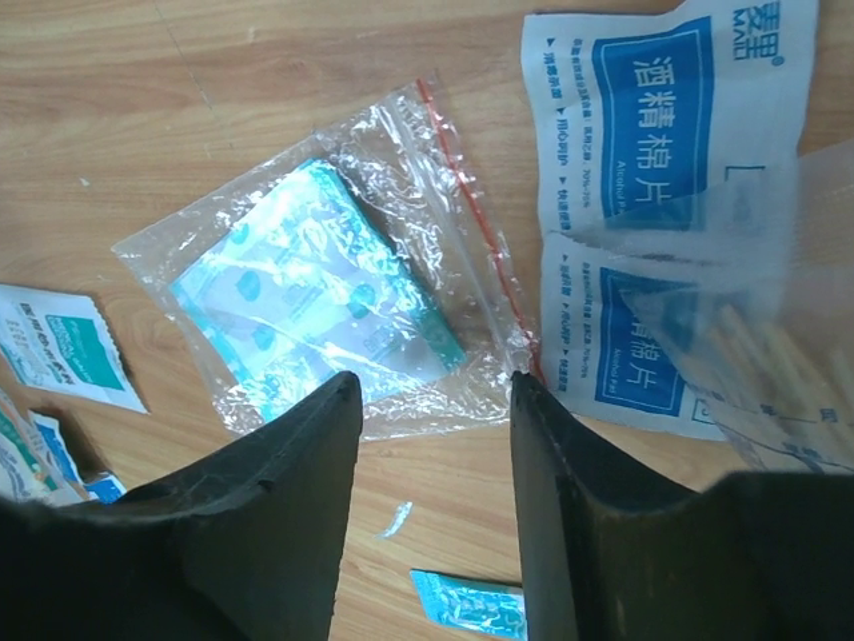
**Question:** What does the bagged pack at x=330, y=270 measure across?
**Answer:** 0.090m

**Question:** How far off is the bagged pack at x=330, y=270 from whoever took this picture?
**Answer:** 0.157m

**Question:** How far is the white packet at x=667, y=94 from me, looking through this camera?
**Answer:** 0.103m

